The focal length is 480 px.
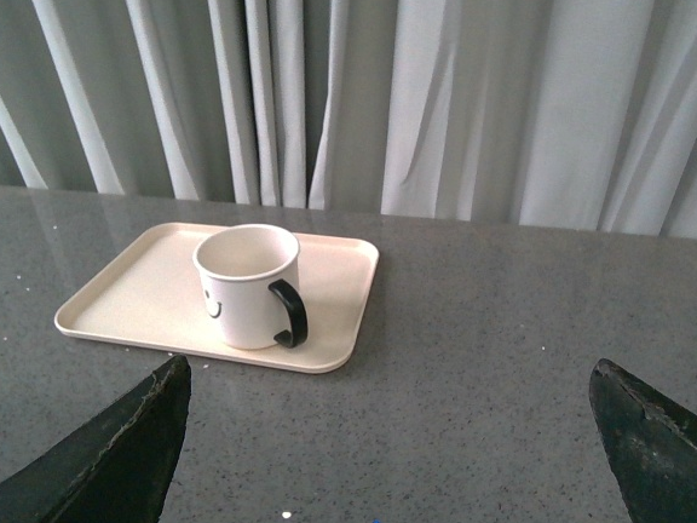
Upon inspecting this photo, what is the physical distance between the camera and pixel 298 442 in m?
0.364

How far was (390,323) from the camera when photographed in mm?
480

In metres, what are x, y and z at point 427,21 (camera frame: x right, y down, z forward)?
(0.085, -0.257, 0.513)

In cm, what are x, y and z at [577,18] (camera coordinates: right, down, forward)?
(23.8, -25.2, 49.5)

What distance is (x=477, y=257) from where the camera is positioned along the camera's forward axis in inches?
23.15

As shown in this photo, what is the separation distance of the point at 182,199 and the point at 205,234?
13.8 centimetres

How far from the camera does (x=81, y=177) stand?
780 millimetres

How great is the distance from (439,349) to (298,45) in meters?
0.388

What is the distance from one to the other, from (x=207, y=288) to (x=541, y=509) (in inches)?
11.89

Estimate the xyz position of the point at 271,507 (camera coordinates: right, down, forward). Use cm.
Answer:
(-5.1, 16.5, 32.0)

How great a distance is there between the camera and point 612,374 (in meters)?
0.093

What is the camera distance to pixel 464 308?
0.503 metres

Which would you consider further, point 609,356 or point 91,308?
point 91,308

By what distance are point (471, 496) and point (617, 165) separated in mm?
445

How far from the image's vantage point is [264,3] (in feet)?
1.825

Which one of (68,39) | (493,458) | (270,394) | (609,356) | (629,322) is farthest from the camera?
(68,39)

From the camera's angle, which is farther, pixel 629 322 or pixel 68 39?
pixel 68 39

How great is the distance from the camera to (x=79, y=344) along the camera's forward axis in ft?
1.498

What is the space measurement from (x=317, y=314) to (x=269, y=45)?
0.335 metres

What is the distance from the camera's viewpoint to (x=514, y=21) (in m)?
0.527

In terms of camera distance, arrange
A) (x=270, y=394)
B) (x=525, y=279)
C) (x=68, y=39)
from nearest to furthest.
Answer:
(x=270, y=394), (x=525, y=279), (x=68, y=39)

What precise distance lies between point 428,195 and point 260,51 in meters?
0.278
